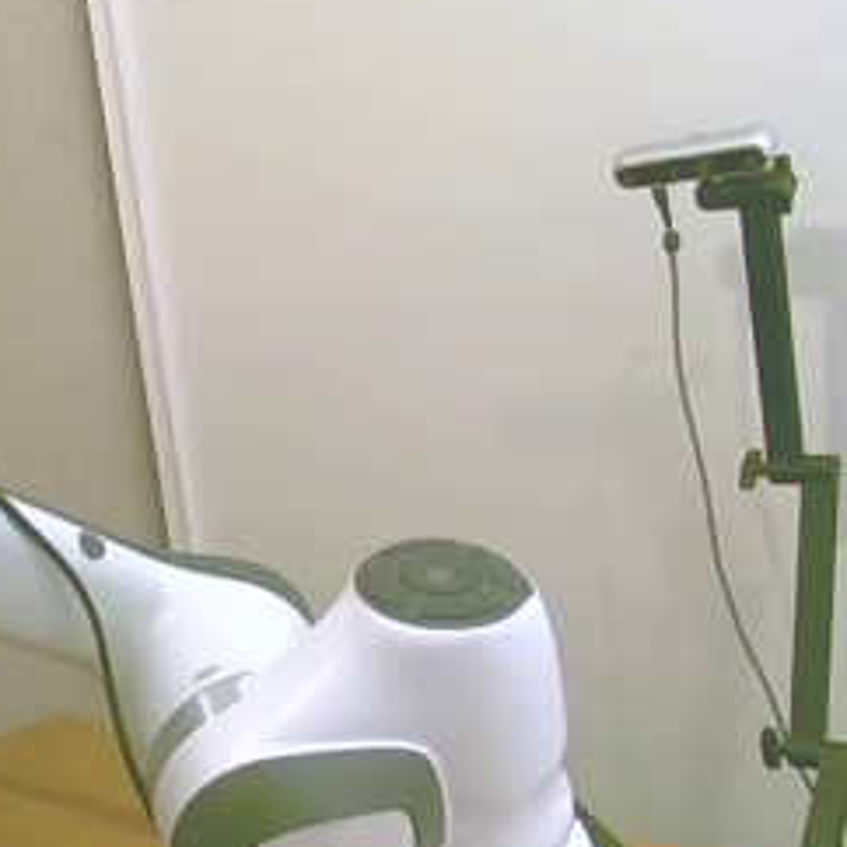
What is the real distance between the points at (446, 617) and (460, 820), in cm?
9.4
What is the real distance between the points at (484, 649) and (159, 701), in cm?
14.1
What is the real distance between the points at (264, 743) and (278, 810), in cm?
2.6
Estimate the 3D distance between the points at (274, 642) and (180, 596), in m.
0.052
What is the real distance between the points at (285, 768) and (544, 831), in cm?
12.8
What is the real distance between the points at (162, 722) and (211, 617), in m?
0.056
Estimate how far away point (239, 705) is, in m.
0.539
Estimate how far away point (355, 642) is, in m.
0.526
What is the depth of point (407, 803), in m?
0.523
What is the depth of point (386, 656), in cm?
51.9
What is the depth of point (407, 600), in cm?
52.4
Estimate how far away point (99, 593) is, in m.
0.589
